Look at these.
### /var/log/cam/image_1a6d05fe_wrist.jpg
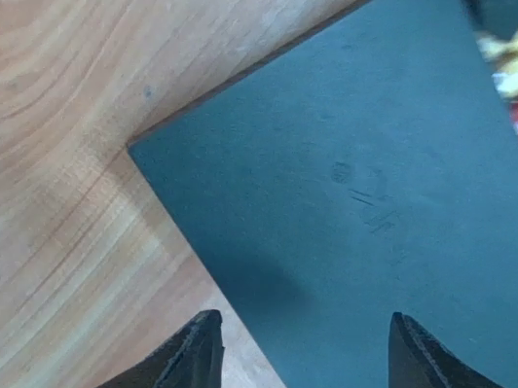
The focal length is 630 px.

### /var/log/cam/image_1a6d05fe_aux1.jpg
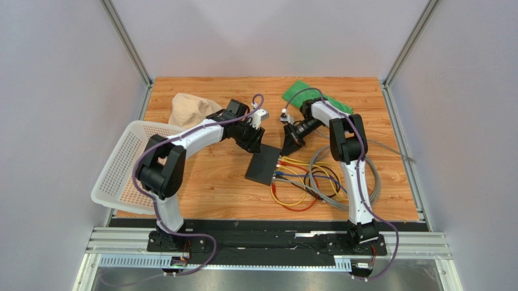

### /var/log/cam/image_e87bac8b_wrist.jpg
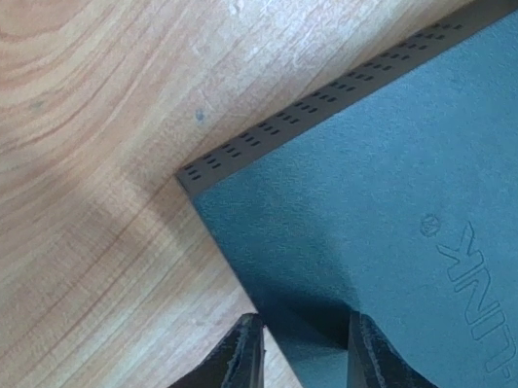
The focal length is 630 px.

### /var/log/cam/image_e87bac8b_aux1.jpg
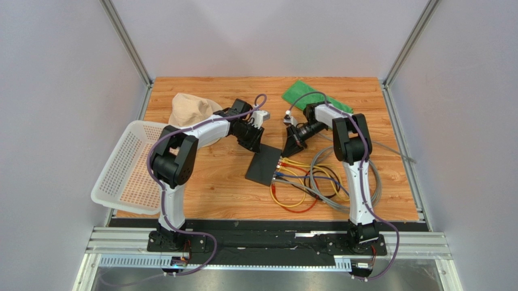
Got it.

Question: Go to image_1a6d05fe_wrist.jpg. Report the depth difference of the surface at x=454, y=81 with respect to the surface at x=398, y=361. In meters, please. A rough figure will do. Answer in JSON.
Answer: {"answer_m": 0.05}

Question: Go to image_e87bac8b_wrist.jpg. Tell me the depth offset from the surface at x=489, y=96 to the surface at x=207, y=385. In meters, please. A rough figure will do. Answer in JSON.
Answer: {"answer_m": -0.05}

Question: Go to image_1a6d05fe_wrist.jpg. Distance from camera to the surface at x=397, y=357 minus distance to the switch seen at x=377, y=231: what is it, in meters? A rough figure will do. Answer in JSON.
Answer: {"answer_m": -0.05}

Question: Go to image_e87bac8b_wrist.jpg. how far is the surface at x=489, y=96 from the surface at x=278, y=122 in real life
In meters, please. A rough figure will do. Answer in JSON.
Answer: {"answer_m": 0.05}

